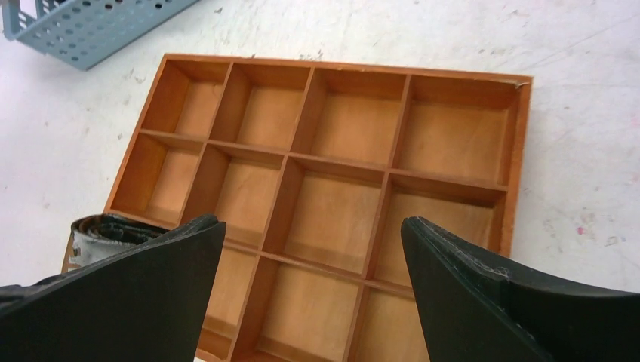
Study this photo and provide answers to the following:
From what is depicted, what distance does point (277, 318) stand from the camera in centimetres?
28.8

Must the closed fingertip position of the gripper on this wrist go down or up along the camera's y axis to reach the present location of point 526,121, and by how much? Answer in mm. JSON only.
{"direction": "up", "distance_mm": 60}

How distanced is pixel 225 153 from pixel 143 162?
0.296ft

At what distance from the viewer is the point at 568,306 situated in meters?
0.052

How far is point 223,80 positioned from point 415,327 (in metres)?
0.308

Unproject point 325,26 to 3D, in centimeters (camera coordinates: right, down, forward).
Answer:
(0.9, -16.8, 35.6)

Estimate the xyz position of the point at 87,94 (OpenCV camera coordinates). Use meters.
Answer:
(-0.308, -0.115, 0.434)

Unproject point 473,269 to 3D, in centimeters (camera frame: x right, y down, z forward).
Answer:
(4.0, 2.3, 8.4)

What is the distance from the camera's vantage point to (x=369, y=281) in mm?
237

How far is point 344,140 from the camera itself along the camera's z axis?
0.313 m

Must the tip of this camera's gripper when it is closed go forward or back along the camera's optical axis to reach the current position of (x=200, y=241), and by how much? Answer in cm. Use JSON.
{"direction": "back", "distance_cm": 2.7}

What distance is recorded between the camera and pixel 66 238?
37.9 cm

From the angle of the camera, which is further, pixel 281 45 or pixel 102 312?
pixel 281 45

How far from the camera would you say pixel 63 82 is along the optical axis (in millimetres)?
454

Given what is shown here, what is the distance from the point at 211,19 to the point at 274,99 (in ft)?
0.518

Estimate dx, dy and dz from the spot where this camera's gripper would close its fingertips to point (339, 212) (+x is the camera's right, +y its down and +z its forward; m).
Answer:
(0.023, 0.010, 0.147)

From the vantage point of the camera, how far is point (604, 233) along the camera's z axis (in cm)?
23.9

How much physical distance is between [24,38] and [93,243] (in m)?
0.295

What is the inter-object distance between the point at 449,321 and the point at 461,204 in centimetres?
19.2

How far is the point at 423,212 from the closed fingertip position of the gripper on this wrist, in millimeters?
157

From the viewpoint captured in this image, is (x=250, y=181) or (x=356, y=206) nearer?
(x=356, y=206)

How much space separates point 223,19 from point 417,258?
38.8 centimetres

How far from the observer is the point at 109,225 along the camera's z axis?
29.1cm

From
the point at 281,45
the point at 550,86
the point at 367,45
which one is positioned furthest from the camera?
the point at 281,45

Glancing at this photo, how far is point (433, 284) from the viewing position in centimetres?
11.1

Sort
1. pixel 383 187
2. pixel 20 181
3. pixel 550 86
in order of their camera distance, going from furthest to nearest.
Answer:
pixel 20 181, pixel 550 86, pixel 383 187

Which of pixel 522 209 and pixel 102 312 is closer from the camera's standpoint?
pixel 102 312
